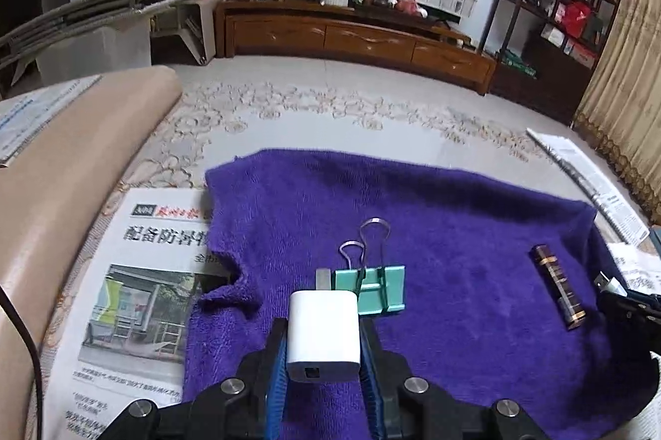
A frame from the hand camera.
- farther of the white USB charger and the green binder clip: the green binder clip
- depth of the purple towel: 17 cm
